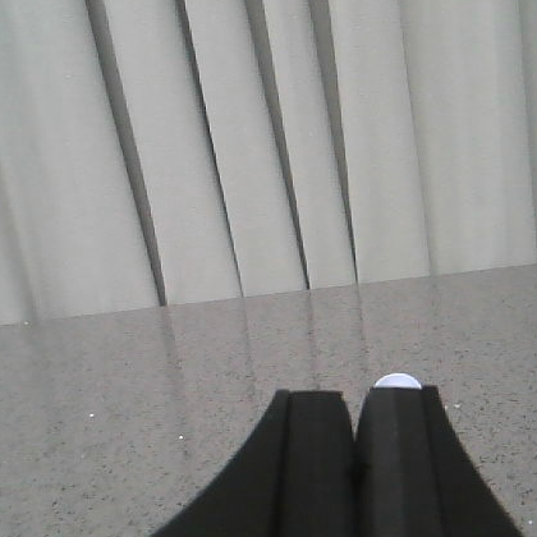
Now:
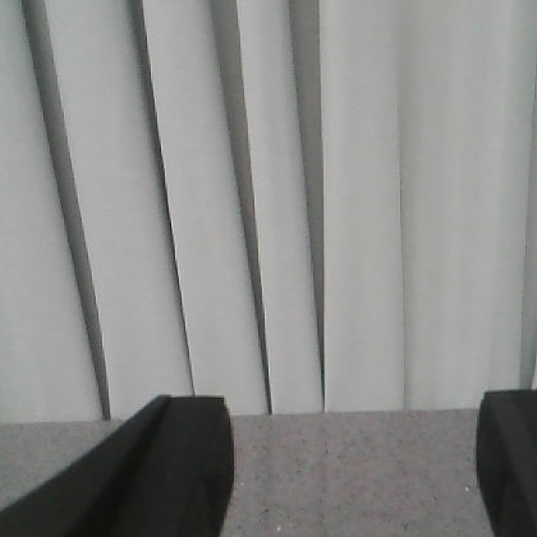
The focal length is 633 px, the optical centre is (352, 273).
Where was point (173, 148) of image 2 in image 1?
[201, 43]
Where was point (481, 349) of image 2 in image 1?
[497, 210]
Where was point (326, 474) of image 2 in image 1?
[363, 316]
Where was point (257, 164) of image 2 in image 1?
[275, 48]
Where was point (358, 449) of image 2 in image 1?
[391, 300]
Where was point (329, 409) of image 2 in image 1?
[362, 281]
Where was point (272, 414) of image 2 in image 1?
[312, 292]
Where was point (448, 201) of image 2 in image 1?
[450, 73]
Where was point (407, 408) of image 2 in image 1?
[434, 273]
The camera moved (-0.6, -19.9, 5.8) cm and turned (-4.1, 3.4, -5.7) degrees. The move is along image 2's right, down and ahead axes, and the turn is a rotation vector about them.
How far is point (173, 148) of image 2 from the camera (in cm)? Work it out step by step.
Same point in image 1: (201, 43)
Lens distortion: small
Without the rotation = (201, 43) rotated by (4.1, -3.4, 5.7) degrees = (183, -30)
Shift in y = -30 − 148 = -178 px
Pixels from centre = -30 − 273 = -303 px
Depth = (focal length × move down − pixels from centre × move ahead) / shift = (633 × (-19.9) − (-303) × 5.8) / (-178) = (-12596.7 − (-1757.4)) / (-178) = -10839.3 / (-178) = 60.9 cm
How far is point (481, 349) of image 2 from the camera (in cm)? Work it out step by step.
Same point in image 1: (497, 210)
Lens distortion: small
Without the rotation = (497, 210) rotated by (4.1, -3.4, 5.7) degrees = (467, 178)
Shift in y = 178 − 349 = -171 px
Pixels from centre = 178 − 273 = -95 px
Depth = (focal length × move down − pixels from centre × move ahead) / shift = (633 × (-19.9) − (-95) × 5.8) / (-171) = (-12596.7 − (-551)) / (-171) = -12045.7 / (-171) = 70.4 cm
